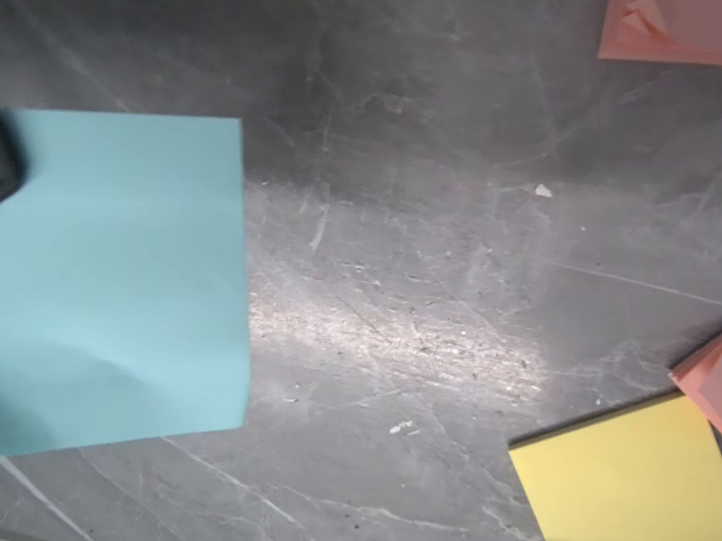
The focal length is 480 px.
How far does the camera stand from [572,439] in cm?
20.0

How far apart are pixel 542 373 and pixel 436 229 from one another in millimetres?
72

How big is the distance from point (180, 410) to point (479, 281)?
0.122 metres

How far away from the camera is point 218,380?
0.410ft

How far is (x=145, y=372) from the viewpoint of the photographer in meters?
0.120

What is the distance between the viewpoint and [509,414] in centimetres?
20.7

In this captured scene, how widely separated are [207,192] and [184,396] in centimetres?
5.0

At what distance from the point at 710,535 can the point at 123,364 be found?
22.4 cm

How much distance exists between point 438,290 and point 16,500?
0.279 m

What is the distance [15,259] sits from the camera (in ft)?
0.357

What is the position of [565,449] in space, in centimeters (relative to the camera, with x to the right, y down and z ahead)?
(8.7, 7.1, 20.1)

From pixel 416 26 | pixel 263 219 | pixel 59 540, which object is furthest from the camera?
pixel 59 540

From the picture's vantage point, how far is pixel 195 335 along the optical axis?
0.399 feet

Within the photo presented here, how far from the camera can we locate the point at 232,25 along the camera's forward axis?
185mm

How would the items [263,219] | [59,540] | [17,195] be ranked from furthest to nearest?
[59,540], [263,219], [17,195]

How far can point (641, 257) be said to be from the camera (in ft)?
0.596

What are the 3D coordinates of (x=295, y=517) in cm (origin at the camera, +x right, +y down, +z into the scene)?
(-3.4, 12.0, 24.2)

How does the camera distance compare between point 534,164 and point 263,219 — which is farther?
point 263,219

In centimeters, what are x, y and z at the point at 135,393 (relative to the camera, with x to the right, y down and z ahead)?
(-5.7, 2.9, 12.0)

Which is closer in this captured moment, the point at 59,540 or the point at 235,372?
the point at 235,372

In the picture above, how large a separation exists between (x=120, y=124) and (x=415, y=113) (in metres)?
0.106

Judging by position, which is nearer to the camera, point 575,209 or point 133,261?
point 133,261

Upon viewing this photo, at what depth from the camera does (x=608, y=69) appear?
0.168 meters
